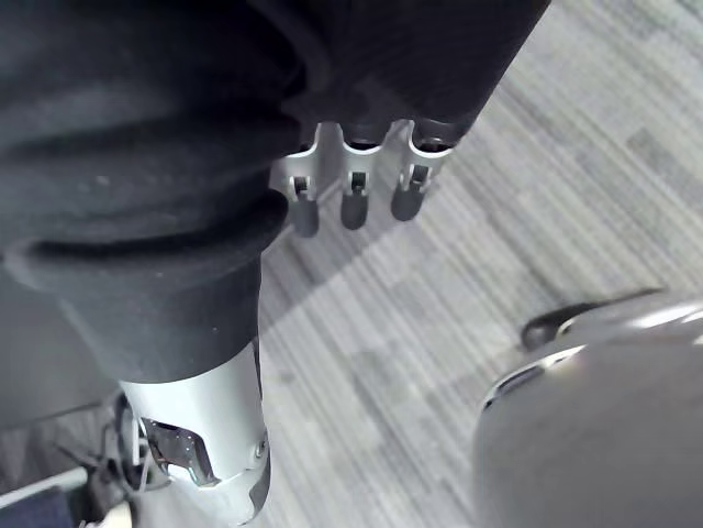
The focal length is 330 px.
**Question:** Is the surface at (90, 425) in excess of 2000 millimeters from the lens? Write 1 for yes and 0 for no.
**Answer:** 0

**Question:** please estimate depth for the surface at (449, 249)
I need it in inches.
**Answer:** 24 inches

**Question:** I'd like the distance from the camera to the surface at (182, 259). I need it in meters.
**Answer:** 0.05 meters

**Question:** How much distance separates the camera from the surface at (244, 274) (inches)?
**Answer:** 3 inches

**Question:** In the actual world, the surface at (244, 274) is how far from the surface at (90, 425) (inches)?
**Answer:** 56 inches

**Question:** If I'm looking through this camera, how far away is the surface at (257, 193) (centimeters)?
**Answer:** 6 centimeters

